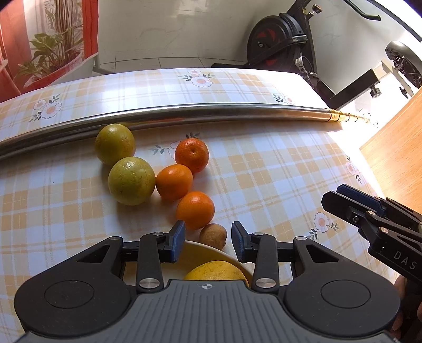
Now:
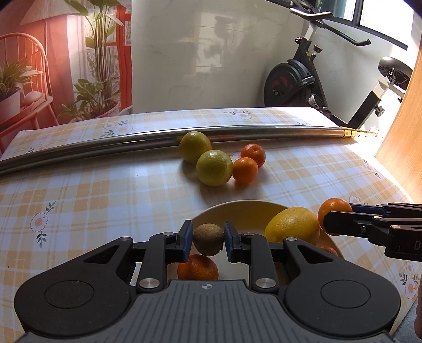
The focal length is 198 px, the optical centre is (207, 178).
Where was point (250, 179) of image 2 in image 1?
[180, 195]
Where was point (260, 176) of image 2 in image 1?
[198, 183]
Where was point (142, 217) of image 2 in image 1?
[56, 242]
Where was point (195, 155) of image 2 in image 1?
[112, 158]
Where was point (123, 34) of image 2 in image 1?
out of view
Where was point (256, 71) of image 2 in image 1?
[242, 19]
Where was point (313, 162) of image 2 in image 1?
[280, 159]
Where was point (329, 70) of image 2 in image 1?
[326, 33]
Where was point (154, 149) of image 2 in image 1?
[75, 142]
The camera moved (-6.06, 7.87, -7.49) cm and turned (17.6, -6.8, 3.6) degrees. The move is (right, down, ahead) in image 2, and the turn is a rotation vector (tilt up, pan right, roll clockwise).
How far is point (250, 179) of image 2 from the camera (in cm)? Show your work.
In image 1: (180, 195)
Lens distortion: small
Corrected for the turn = (180, 195) rotated by (-17.6, 6.8, -3.6) degrees = (206, 261)
Disparity in y = 261 - 179 = 82 px
Pixels from centre = 261 - 178 = 83 px
Depth = (focal length × move down - pixels from centre × move ahead) / disparity = (198 × 7.87 - 83 × (-7.49)) / 82 = (1558.26 - (-621.67)) / 82 = 2179.93 / 82 = 26.6 cm
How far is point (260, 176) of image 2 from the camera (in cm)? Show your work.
In image 1: (198, 183)
Lens distortion: small
Corrected for the turn = (198, 183) rotated by (-17.6, 6.8, -3.6) degrees = (224, 246)
Disparity in y = 246 - 176 = 70 px
Pixels from centre = 246 - 178 = 68 px
Depth = (focal length × move down - pixels from centre × move ahead) / disparity = (198 × 7.87 - 68 × (-7.49)) / 70 = (1558.26 - (-509.32)) / 70 = 2067.58 / 70 = 29.5 cm
